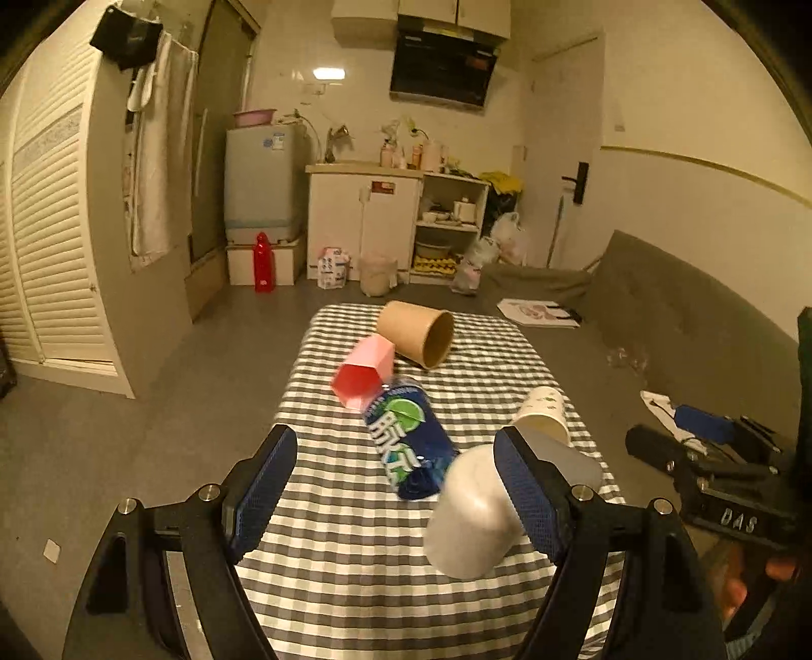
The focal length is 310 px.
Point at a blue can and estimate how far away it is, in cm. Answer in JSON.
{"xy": [415, 448], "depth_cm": 24.0}
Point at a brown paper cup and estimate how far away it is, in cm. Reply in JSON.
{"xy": [421, 333], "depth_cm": 40.5}
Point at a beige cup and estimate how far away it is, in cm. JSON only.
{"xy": [542, 408], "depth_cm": 29.2}
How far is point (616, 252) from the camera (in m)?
1.06
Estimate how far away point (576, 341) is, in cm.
102.5
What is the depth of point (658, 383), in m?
0.77
